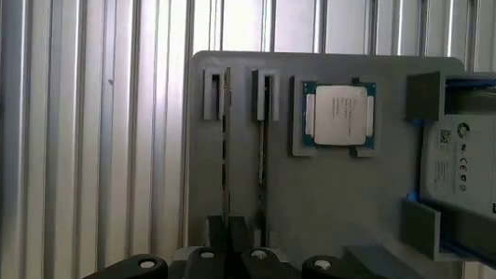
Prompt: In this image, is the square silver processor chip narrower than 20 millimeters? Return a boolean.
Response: false

